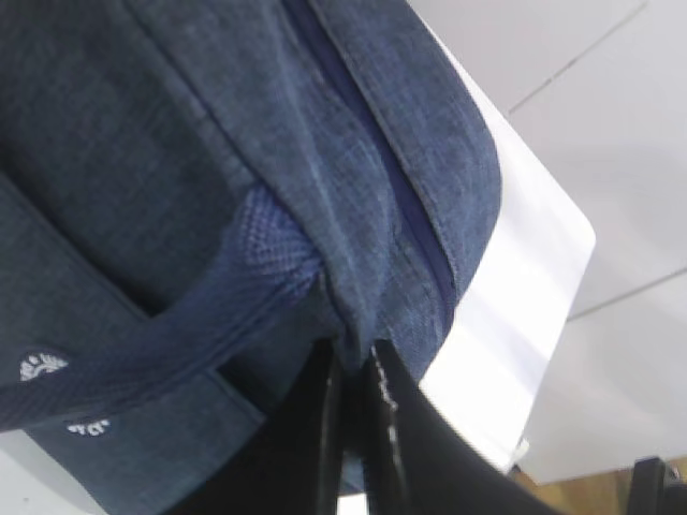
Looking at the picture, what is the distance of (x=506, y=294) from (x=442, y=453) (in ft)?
1.430

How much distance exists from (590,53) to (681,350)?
2.202ft

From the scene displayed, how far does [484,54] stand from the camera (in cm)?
83.3

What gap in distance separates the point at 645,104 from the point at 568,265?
0.395 m

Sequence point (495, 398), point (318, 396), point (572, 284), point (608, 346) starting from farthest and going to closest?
point (608, 346), point (572, 284), point (495, 398), point (318, 396)

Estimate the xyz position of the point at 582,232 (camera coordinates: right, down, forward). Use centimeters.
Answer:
(29.5, -1.0, 65.7)

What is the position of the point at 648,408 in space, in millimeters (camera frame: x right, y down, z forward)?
(700, 386, 1221)

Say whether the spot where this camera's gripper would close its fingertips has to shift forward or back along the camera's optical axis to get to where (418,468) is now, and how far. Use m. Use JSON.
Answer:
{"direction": "back", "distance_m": 0.045}

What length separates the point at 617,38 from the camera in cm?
77.3

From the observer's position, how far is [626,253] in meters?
1.009

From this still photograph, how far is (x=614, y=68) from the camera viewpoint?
0.799 metres

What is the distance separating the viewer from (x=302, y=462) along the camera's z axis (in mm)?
77

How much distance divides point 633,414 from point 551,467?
1.066ft

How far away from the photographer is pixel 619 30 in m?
0.764

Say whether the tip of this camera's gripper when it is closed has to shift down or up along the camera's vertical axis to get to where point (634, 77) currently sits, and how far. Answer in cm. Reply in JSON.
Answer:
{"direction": "up", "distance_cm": 27.6}

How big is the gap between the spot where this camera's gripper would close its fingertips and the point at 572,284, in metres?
0.517

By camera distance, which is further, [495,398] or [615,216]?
[615,216]

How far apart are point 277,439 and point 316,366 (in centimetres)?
2.7

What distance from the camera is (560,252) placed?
1.956 feet

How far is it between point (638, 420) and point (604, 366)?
0.677ft

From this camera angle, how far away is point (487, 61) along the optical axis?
0.839 metres

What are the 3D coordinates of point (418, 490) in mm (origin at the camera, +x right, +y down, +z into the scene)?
(10, 33, 70)

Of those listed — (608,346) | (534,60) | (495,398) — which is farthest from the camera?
(608,346)

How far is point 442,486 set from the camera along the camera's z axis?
71 millimetres

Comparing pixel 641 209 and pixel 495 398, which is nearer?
pixel 495 398

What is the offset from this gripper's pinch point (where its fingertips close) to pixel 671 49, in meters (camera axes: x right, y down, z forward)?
(0.469, -0.305, 0.644)
